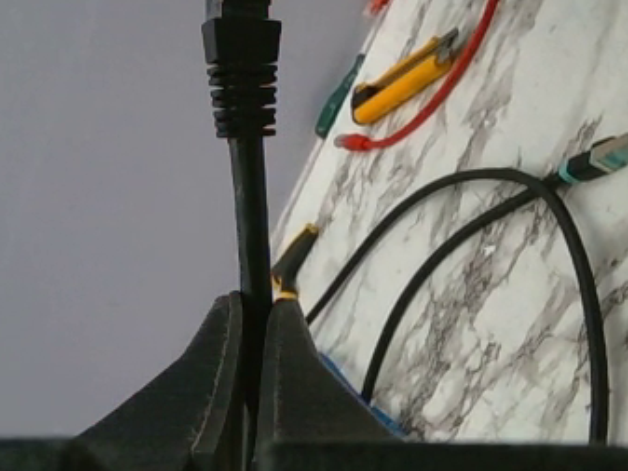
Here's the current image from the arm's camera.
(1) What's the distance from my viewpoint to point column 345, row 326? Give it in cm. Answer in JSON.
Solution: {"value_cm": 53.2}
(2) how far is point column 412, row 88 from point column 386, row 194 in real life
Give it in cm. Answer in JSON.
Solution: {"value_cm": 7.9}
(3) What depth does the camera see point column 123, row 2 at? Give it in cm. Answer in JSON.
Solution: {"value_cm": 62.0}
(4) please estimate depth for point column 386, row 194
Give it in cm. Answer in JSON.
Solution: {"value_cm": 53.5}
(5) What distance is point column 23, row 43 from the camera at? Give it in cm. Answer in JSON.
Solution: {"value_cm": 61.5}
(6) Give me the range from the camera to point column 483, row 148. Give it in cm. Answer in JSON.
Solution: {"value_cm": 43.9}
(7) Give me the depth of point column 412, row 88. Give it in cm. Answer in JSON.
Solution: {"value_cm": 52.9}
(8) Tell me the distance from the viewpoint to point column 504, row 296. Give it in cm. Answer in JSON.
Solution: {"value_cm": 38.0}
